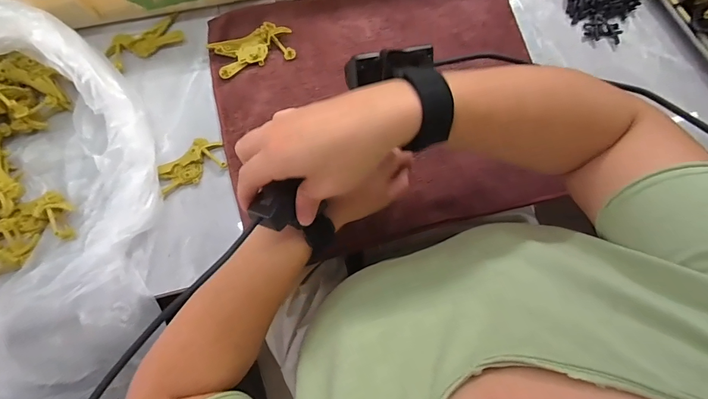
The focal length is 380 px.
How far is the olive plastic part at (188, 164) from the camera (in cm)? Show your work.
Endpoints: (159, 178), (222, 143)
Real size ~ 8.8 cm
Size in the image = sqrt((222 - 159)**2 + (178 - 143)**2) = 72 px
Depth = focal length * real size / size in the image = 380 * 8.8 / 72 = 46.4 cm
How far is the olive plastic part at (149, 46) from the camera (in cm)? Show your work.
Endpoints: (105, 52), (178, 14)
Real size ~ 10.6 cm
Size in the image = sqrt((178 - 105)**2 + (52 - 14)**2) = 82 px
Depth = focal length * real size / size in the image = 380 * 10.6 / 82 = 49.1 cm
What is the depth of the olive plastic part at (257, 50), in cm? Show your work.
Endpoints: (212, 52), (290, 28)
Real size ~ 10.4 cm
Size in the image = sqrt((290 - 212)**2 + (52 - 28)**2) = 82 px
Depth = focal length * real size / size in the image = 380 * 10.4 / 82 = 48.2 cm
